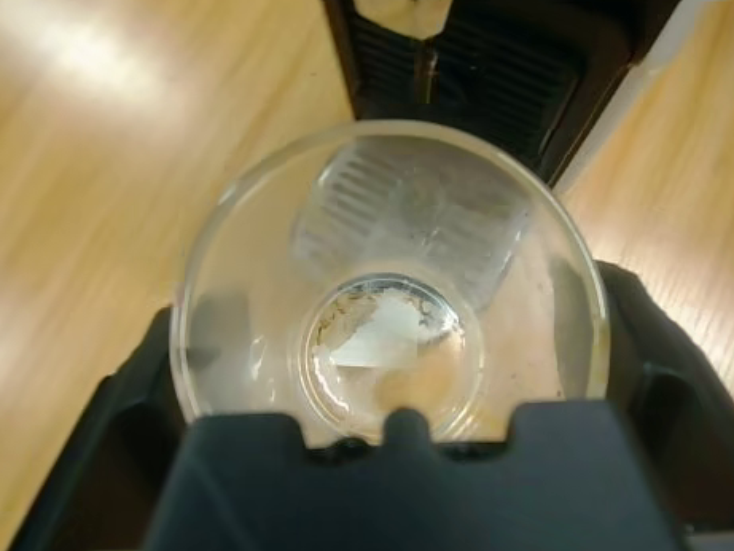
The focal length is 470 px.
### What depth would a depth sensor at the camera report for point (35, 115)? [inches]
Roughly 10.2 inches

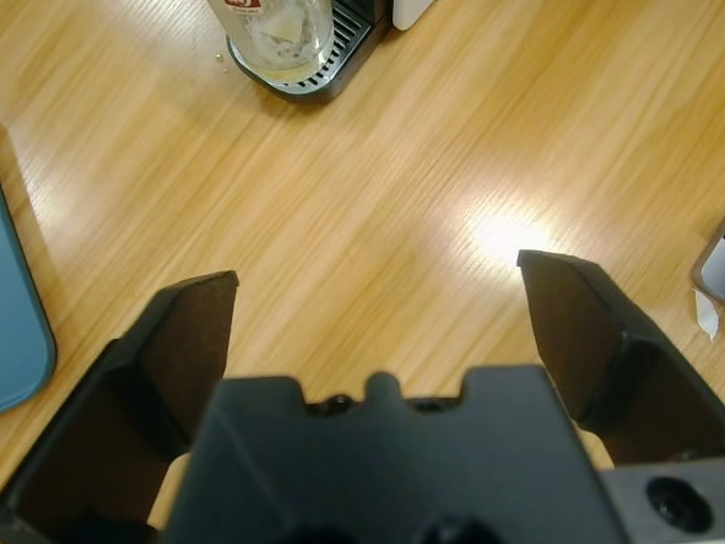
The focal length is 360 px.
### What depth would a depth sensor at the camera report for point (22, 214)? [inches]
Roughly 10.9 inches

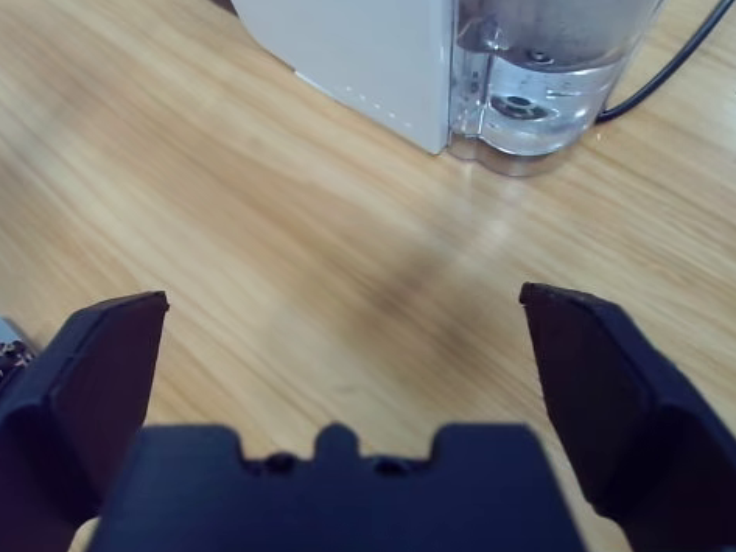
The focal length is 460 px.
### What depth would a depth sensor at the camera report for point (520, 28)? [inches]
Roughly 7.7 inches

